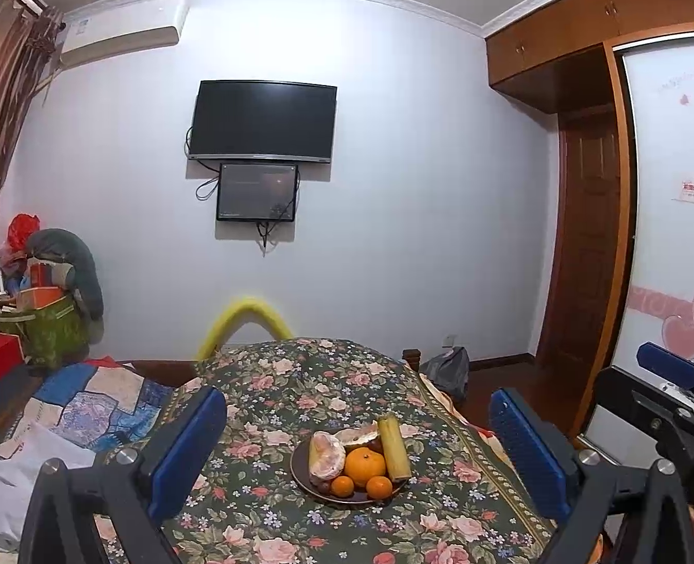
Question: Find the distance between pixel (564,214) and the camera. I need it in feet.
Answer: 6.3 ft

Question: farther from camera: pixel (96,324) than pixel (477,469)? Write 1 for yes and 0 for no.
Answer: 1

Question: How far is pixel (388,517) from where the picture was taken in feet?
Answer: 1.2 ft

